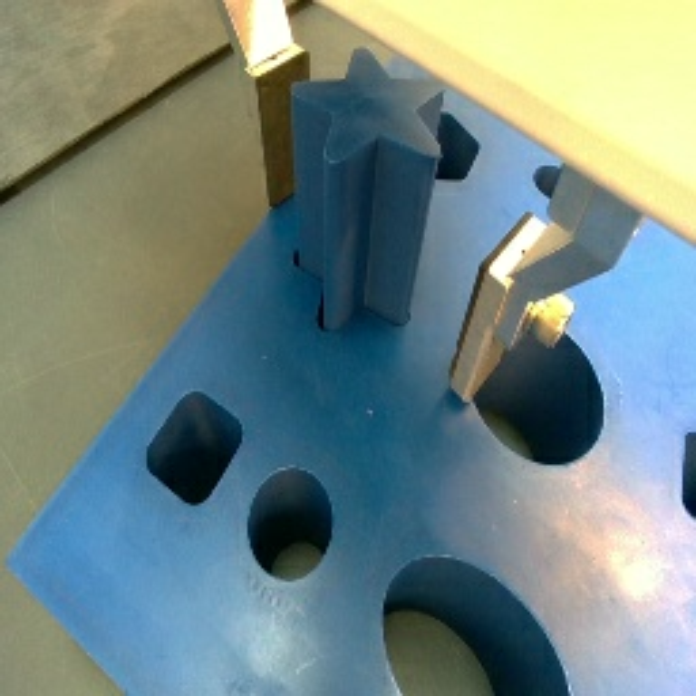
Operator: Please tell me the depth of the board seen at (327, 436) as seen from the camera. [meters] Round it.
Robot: That's 0.12 m.
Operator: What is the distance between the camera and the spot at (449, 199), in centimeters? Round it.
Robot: 17 cm.
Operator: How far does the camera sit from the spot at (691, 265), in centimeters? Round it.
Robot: The spot at (691, 265) sits about 16 cm away.
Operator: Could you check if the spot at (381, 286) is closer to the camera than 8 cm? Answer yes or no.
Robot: No.
